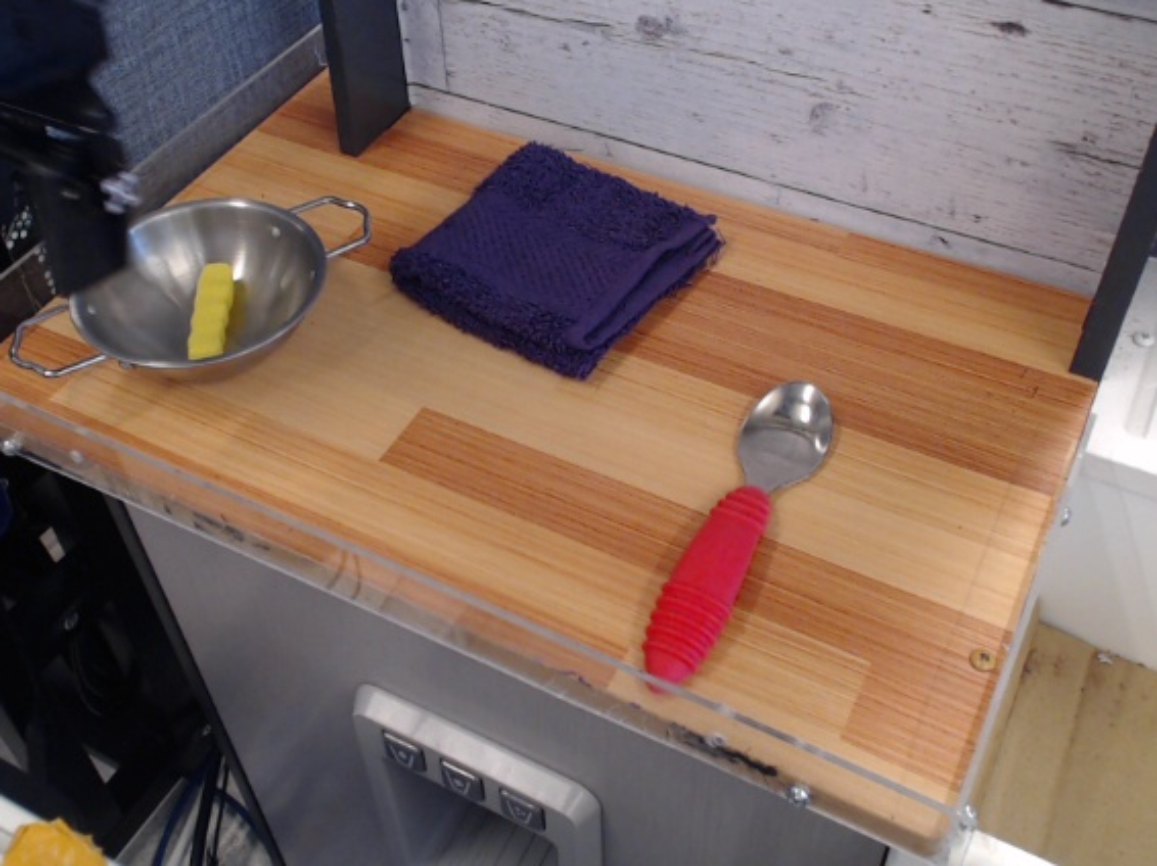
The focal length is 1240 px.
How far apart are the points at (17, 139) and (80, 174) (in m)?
0.030
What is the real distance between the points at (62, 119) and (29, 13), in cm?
3.8
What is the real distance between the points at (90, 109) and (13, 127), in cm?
4.4
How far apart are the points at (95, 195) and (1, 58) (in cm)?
4.7
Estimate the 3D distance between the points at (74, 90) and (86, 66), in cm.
1.7
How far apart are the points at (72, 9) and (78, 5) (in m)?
0.002
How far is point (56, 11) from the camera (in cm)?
37.4
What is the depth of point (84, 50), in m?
0.387
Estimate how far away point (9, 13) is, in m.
0.361
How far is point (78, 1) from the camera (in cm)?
37.9
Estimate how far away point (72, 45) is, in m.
0.383
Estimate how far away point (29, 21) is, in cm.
36.8
